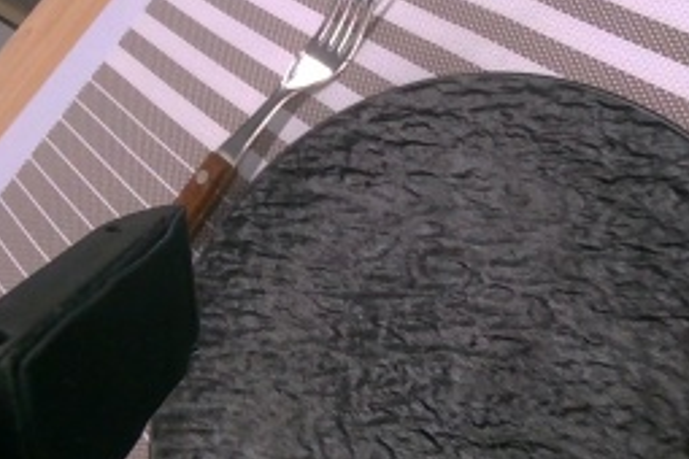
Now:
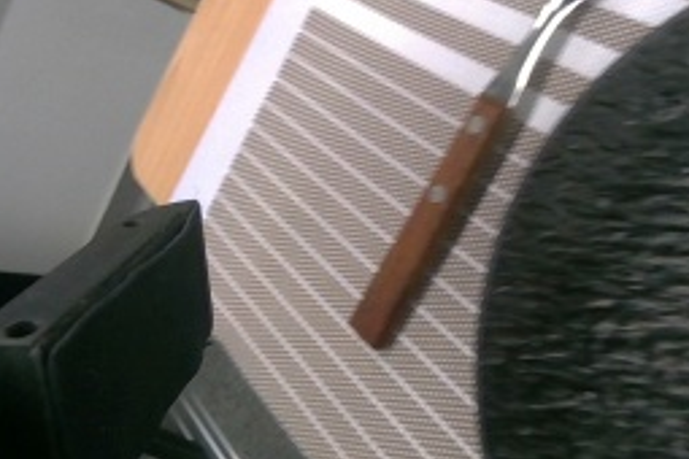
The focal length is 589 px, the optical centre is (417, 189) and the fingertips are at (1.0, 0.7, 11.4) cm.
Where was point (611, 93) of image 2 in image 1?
[291, 162]
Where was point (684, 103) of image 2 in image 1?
[338, 176]
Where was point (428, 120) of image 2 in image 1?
[175, 167]
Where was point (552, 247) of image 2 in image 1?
[234, 277]
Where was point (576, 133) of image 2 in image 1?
[264, 191]
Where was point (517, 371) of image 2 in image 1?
[193, 375]
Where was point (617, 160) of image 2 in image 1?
[288, 214]
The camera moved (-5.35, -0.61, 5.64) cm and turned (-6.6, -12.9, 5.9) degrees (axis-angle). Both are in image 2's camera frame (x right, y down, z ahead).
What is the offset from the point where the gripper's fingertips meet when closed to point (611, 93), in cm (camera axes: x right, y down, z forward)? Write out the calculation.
In image 1: (291, 162)
Lens distortion: small
Corrected for the turn = (291, 162) rotated by (6.6, 12.9, -5.9) degrees = (419, 101)
Shift in x = 419 − 611 = -192 px
Pixels from centre = 419 − 417 = 2 px
Depth = (focal length × move right − pixels from centre × move ahead) / shift = (589 × (-5.35) − 2 × 5.64) / (-192) = (-3151.15 − 11.28) / (-192) = -3162.43 / (-192) = 16.5 cm
Right of the camera = (x − centre x) × depth / focal length = (611 − 417) × 16.5 / 589 = 5.4 cm
Down from the camera = (y − centre y) × depth / focal length = (93 − 189) × 16.5 / 589 = -2.7 cm
Offset = (right, down, depth) − fingertips = (5.4, -2.7, 16.5) − (1.0, 0.7, 11.4) = (4.4, -3.4, 5.1) cm
Would closing now pinch that exact spot? no
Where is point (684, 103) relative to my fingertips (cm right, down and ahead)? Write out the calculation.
In image 1: (338, 176)
Lens distortion: small
Corrected for the turn = (338, 176) rotated by (6.6, 12.9, -5.9) degrees = (467, 109)
Shift in x = 467 − 684 = -217 px
Pixels from centre = 467 − 417 = 50 px
Depth = (focal length × move right − pixels from centre × move ahead) / shift = (589 × (-5.35) − 50 × 5.64) / (-217) = (-3151.15 − 282) / (-217) = -3433.15 / (-217) = 15.8 cm
Right of the camera = (x − centre x) × depth / focal length = (684 − 417) × 15.8 / 589 = 7.2 cm
Down from the camera = (y − centre y) × depth / focal length = (103 − 189) × 15.8 / 589 = -2.3 cm
Offset = (right, down, depth) − fingertips = (7.2, -2.3, 15.8) − (1.0, 0.7, 11.4) = (6.2, -3.0, 4.4) cm
Would closing now pinch that exact spot? no
